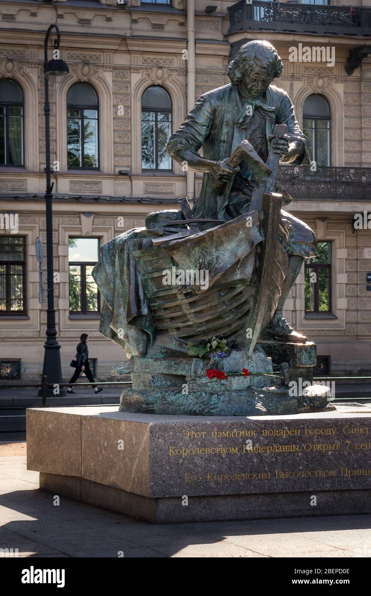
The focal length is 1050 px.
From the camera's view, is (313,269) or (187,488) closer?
(187,488)

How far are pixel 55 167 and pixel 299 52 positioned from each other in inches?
277

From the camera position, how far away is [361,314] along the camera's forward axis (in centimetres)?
2736

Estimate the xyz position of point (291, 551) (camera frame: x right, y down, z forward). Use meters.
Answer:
(0.58, 1.37, 5.68)

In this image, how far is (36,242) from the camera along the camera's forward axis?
71.9 feet

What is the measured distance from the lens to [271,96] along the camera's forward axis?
8.54 m

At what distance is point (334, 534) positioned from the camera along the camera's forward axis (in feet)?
20.4

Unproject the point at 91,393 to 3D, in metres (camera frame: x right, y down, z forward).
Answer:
(-1.86, 1.89, 20.64)

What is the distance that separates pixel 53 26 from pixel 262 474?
1701 cm

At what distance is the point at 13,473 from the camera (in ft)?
32.7

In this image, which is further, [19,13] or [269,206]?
[19,13]

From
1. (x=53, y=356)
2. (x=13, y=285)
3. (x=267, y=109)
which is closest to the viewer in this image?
(x=267, y=109)

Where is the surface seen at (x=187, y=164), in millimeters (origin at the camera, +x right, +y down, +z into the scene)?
(19, -1060, 8305)

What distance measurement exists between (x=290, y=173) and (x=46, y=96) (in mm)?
6820

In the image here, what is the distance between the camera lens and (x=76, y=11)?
25453 millimetres

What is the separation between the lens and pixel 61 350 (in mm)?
24781

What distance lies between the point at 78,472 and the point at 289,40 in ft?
66.5

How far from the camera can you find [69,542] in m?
6.09

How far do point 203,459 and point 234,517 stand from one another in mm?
439

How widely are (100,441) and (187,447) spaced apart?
0.97 m

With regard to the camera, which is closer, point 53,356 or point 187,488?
point 187,488

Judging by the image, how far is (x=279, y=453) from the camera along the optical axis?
22.4 ft

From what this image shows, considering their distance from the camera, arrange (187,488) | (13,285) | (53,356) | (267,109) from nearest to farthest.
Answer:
(187,488), (267,109), (53,356), (13,285)
